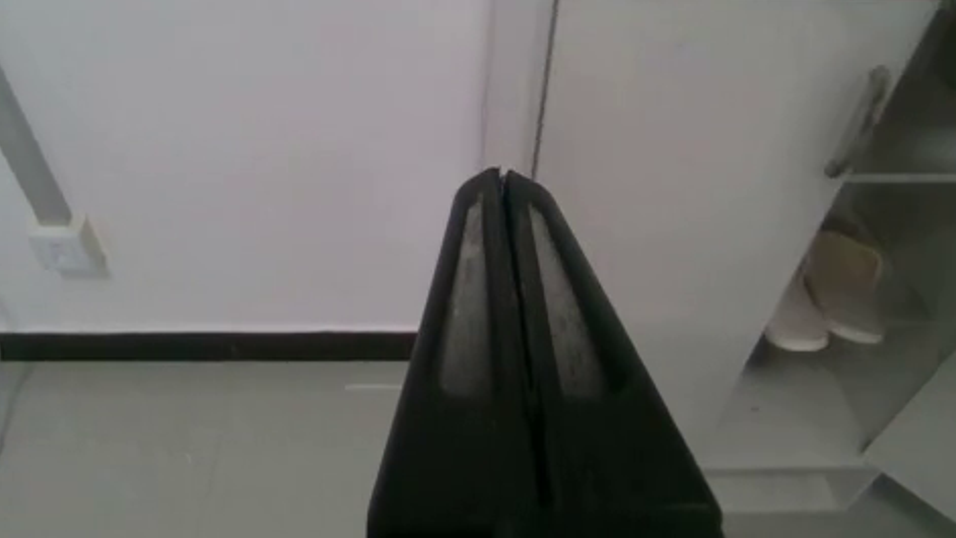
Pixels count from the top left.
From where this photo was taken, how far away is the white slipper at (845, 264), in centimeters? 89.5 centimeters, roughly.
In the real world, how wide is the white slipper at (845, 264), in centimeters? 9.0 centimeters, roughly.
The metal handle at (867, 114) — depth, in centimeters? About 53.2 centimeters from the camera.
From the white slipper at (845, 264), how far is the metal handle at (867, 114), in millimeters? roughly 439 millimeters
